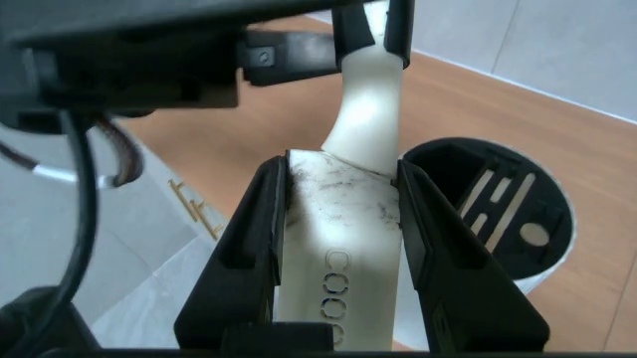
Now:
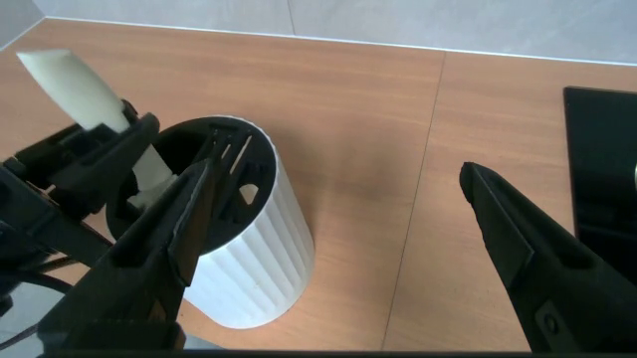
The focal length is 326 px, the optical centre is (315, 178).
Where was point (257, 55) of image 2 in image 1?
[445, 79]
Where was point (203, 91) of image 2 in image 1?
hidden
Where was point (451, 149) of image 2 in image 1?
out of view
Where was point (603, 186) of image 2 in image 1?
out of view
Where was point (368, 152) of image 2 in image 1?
hidden
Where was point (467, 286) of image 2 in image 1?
out of view
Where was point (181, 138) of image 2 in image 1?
[456, 148]
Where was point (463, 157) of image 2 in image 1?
out of view
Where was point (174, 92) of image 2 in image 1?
hidden
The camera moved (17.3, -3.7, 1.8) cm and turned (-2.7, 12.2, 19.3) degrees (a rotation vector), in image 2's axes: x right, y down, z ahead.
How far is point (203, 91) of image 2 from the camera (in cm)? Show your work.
Match in image 1: hidden, so can't triangulate
Estimated depth ≈ 67.8 cm
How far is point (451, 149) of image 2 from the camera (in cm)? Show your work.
Match in image 1: out of view, so can't triangulate
Estimated depth ≈ 50.9 cm
